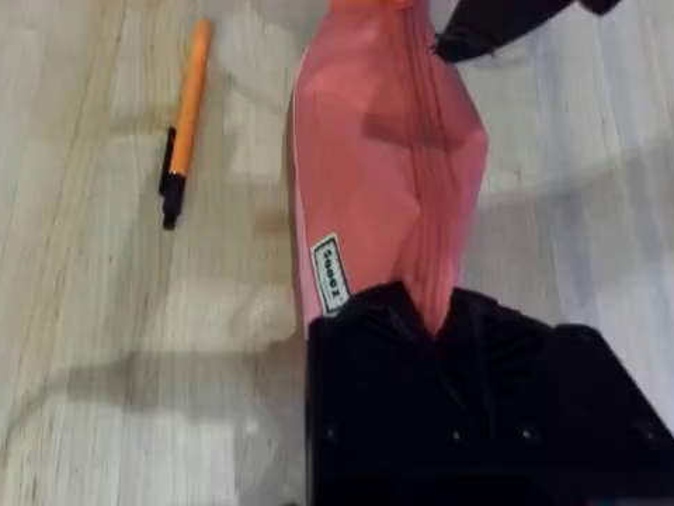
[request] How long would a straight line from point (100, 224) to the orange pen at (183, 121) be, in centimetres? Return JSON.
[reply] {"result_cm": 7.8}
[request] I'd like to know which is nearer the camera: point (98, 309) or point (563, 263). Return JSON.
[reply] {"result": "point (98, 309)"}
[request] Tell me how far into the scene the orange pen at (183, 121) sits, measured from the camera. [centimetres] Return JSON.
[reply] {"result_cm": 30.0}
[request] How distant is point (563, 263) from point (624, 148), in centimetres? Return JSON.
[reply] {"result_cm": 9.7}
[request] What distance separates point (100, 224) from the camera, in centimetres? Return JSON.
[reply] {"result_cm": 28.2}
